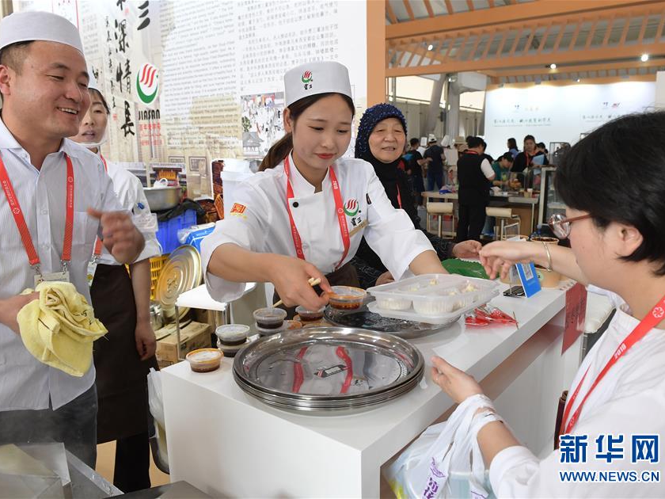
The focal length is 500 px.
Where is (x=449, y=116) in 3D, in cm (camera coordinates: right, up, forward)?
(304, 345, 1307)

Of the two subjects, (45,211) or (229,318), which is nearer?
(45,211)

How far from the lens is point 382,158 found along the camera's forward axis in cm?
259

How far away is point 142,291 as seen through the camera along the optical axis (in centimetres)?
212

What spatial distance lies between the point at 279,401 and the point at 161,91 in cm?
426

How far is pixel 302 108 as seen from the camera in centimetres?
167

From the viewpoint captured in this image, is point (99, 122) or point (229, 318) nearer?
point (99, 122)

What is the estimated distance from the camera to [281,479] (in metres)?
1.00

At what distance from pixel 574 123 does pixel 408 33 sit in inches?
276

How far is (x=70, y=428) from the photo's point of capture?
159cm

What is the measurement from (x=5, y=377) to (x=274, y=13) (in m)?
3.08

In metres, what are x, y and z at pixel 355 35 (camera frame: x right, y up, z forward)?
(0.15, 1.39, 3.25)

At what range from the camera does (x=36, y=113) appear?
4.58 ft

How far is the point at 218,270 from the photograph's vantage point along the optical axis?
150cm

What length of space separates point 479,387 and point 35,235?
1.27m

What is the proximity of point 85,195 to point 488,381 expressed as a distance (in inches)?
56.4

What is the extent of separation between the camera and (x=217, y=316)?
3.54 m

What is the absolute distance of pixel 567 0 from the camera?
476 centimetres

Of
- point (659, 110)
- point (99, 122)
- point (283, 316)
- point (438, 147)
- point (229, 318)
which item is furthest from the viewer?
point (438, 147)

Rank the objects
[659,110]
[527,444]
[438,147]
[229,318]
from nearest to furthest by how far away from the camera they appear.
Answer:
[659,110] → [527,444] → [229,318] → [438,147]

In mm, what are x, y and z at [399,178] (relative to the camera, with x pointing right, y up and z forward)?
(359, 381, 2694)

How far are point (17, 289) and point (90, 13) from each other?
4.58m

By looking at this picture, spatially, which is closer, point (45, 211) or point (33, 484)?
point (33, 484)
